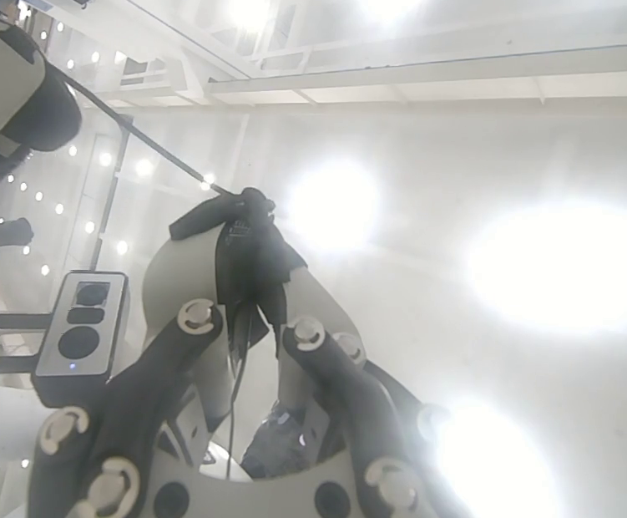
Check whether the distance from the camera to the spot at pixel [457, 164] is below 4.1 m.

yes

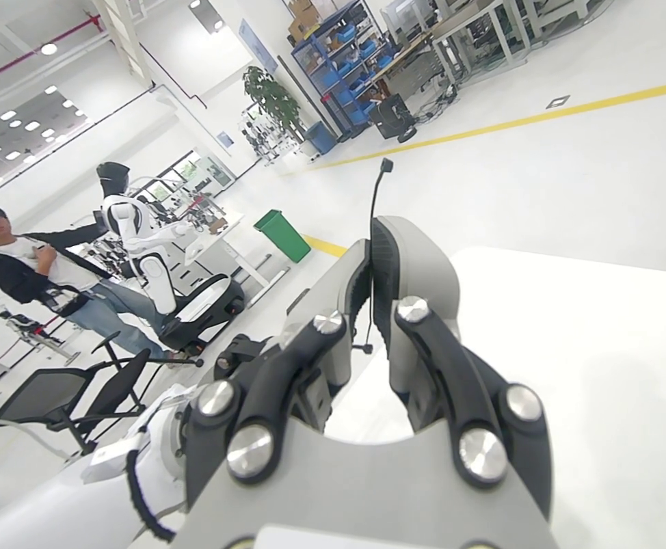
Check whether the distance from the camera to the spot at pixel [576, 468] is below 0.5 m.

yes

